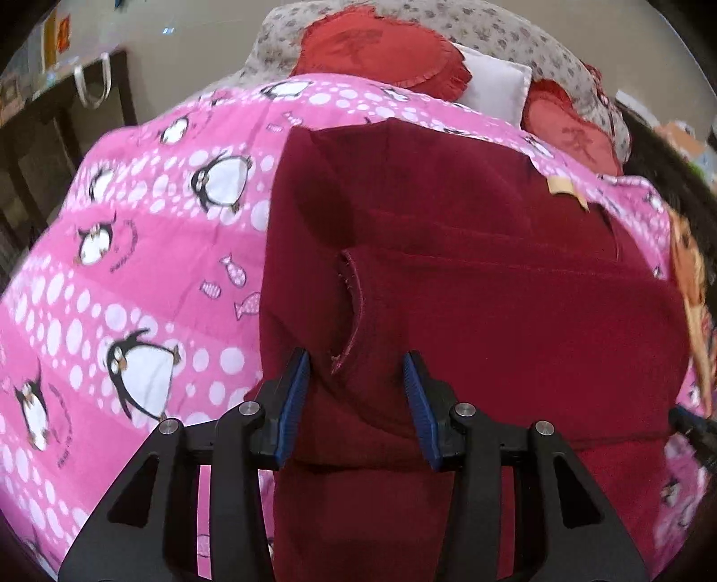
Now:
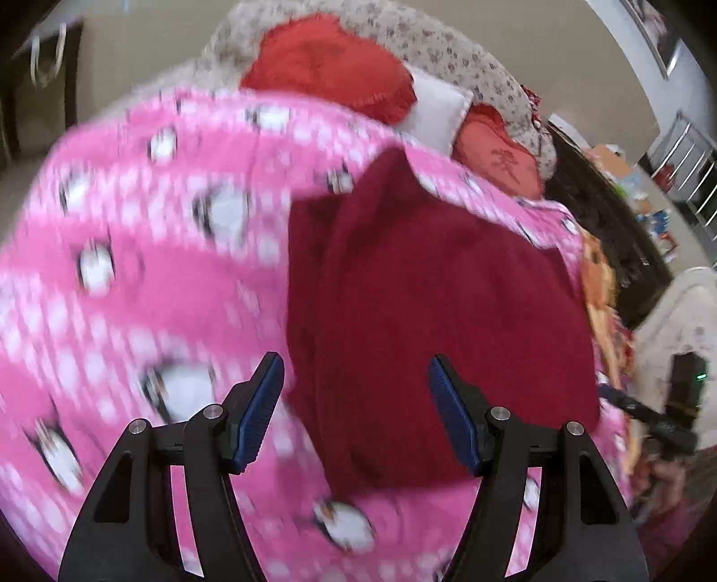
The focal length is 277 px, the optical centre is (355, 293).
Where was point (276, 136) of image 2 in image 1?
[289, 101]
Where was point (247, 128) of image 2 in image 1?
[259, 99]
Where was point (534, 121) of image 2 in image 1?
[601, 97]
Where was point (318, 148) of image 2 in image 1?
[338, 107]
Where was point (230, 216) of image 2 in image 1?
[226, 183]
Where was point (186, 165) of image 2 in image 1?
[191, 143]
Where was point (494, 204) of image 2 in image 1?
[568, 168]
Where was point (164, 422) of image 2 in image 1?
[118, 398]
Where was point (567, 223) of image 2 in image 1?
[652, 199]
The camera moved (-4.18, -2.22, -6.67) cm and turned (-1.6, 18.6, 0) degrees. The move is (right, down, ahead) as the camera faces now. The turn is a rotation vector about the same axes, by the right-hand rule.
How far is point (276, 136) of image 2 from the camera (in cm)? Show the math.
Match in image 1: (289, 101)
Lens distortion: too large to triangulate
Estimated depth: about 23.2 cm
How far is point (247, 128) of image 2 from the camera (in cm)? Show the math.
Match in image 1: (259, 99)
Lens distortion: too large to triangulate
Estimated depth: about 22.4 cm
